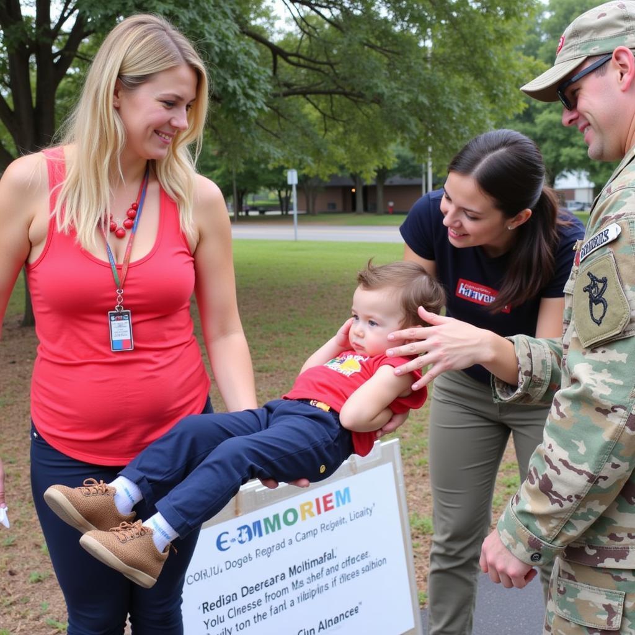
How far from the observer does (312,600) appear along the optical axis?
310cm

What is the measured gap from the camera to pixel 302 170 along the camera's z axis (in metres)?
14.6

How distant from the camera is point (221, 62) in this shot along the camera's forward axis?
744 cm

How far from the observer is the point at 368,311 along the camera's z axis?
2.43m

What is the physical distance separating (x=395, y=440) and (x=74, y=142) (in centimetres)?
209

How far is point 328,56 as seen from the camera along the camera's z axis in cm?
1136

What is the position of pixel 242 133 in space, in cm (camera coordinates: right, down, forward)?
(-104, -257, 974)

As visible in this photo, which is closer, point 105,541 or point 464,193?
point 105,541

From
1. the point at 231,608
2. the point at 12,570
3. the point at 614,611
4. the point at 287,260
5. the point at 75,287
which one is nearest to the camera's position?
the point at 614,611

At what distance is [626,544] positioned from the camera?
1.64 m

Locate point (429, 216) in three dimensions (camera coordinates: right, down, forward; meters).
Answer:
(0.45, -0.41, 2.81)

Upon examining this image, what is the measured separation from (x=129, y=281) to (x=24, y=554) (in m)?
2.78

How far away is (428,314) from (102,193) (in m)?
1.06

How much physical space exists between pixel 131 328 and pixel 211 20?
6.01 m

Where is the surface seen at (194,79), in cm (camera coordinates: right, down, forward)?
(-38, -74, 217)

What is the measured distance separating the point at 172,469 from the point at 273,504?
3.54 ft

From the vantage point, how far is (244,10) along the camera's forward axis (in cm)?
1018

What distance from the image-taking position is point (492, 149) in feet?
8.00

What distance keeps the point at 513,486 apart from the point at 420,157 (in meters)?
7.13

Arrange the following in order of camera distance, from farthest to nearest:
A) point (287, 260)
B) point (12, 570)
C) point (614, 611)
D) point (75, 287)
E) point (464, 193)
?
point (287, 260)
point (12, 570)
point (464, 193)
point (75, 287)
point (614, 611)

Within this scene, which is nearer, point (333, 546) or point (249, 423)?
point (249, 423)

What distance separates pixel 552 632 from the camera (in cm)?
179

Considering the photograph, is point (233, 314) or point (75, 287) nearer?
point (75, 287)
